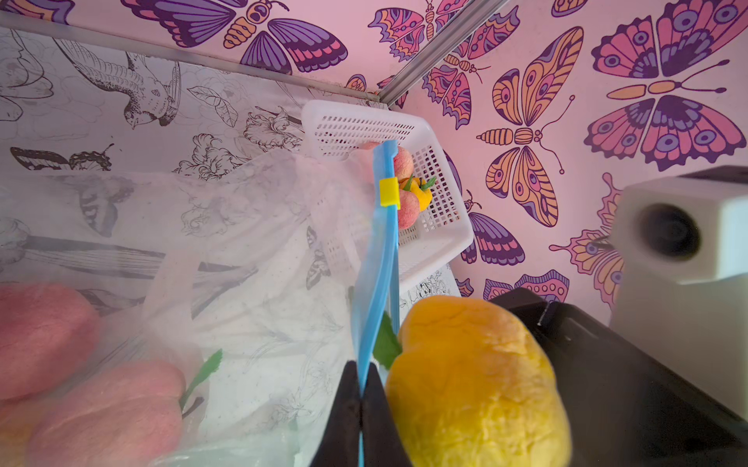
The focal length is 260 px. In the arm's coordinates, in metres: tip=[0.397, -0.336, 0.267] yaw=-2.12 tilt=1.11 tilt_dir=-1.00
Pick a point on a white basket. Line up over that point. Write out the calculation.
White basket: at (339, 125)
Going straight down, the gripper lands at: (198, 374)
Offset right in the picture ≈ 0.093 m
Offset up in the picture ≈ 0.315 m
Picture right, in the arm's axes = (cos(yaw), sin(yaw)) = (cos(-2.12), sin(-2.12)) = (-0.522, -0.853)
Picture up, in the arm's axes = (-sin(yaw), cos(yaw)) = (0.853, -0.522)
Move = offset right × picture right + offset up × picture up = 0.093 × (-0.522, -0.853) + 0.315 × (0.853, -0.522) = (0.220, -0.244) m
Target = tip + move = (0.397, -0.336) + (0.220, -0.244) = (0.617, -0.580) m
Distance to move = √(0.220² + (-0.244)²) = 0.329 m
Already lined up (within 0.02 m)? 0.329 ≥ 0.02, so no
